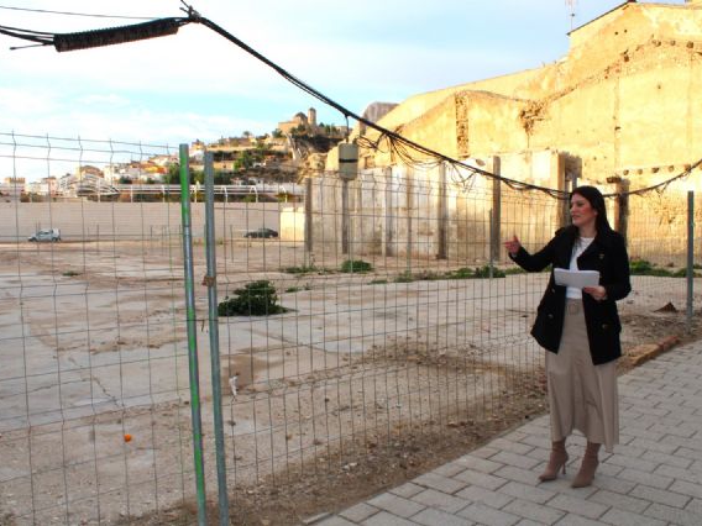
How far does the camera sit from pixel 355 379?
6278 millimetres

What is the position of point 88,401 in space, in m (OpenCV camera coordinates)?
(-2.43, 1.29, 5.68)

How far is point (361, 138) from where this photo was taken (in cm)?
595

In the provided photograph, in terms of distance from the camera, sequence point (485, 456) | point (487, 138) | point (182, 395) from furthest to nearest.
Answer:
point (487, 138) > point (182, 395) > point (485, 456)

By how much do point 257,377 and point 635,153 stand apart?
20.3 meters

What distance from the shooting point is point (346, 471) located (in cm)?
402

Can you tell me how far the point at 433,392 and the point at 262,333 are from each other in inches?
146

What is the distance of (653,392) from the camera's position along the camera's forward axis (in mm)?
5737

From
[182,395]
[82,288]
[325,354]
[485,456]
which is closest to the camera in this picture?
[485,456]

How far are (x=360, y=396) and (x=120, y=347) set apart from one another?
147 inches

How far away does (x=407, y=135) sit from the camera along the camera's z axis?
32243 mm

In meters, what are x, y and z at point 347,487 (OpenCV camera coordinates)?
(-0.02, 1.40, 3.78)

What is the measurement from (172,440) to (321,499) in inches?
60.1

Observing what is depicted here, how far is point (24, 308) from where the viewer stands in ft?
40.2

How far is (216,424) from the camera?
9.76 feet

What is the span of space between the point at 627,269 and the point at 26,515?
372 cm

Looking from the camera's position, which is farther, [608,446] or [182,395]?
[182,395]

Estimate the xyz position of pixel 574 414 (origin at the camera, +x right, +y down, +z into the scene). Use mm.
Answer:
(1377, 934, 3699)

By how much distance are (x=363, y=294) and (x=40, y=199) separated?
10.8 meters

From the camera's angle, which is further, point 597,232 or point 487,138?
point 487,138

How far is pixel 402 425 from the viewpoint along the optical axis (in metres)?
4.91

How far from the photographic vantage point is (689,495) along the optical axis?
356 cm

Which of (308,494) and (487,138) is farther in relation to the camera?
(487,138)
